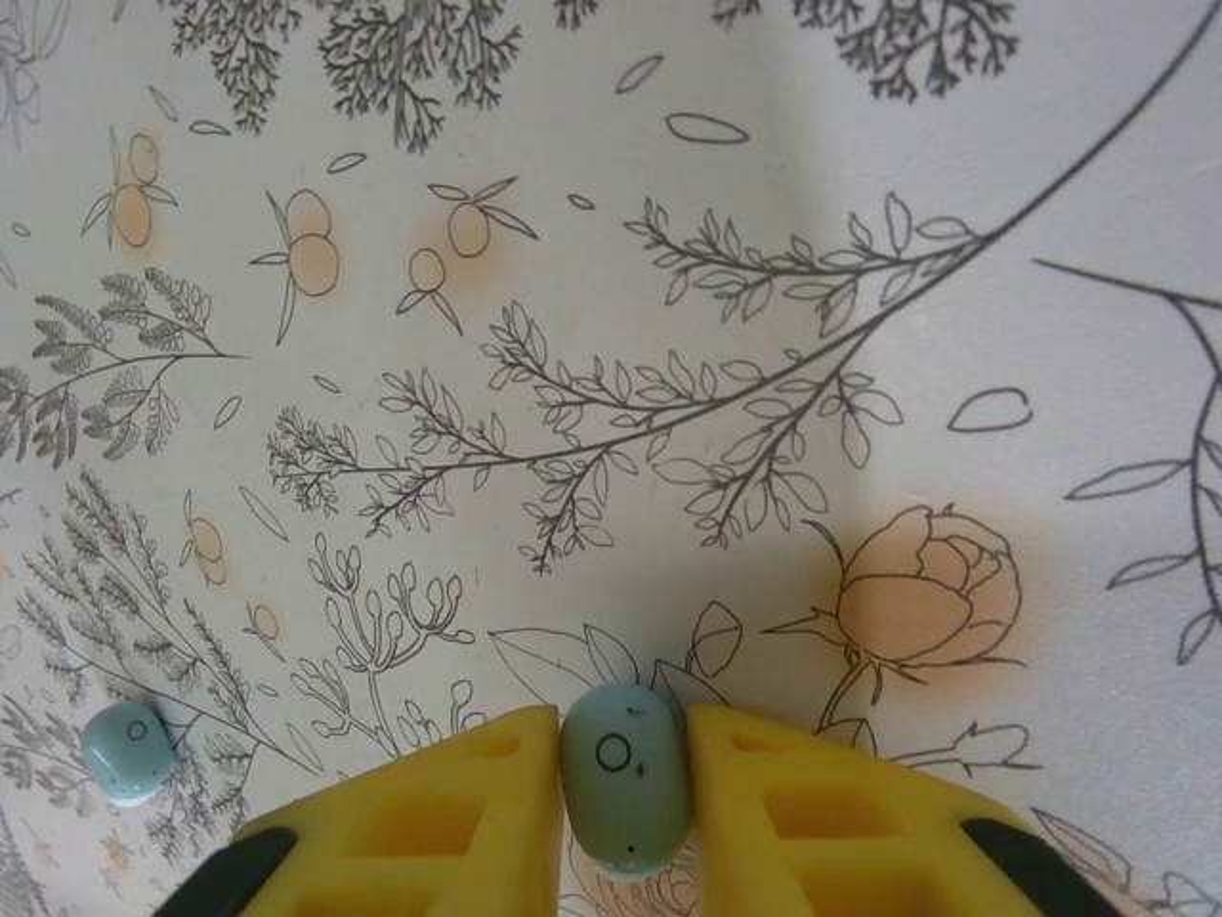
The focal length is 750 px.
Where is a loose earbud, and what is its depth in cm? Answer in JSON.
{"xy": [130, 749], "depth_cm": 16.4}
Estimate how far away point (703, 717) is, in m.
0.09
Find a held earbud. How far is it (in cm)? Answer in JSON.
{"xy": [625, 765], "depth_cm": 8.8}
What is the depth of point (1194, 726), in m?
0.07
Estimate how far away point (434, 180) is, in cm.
9.4
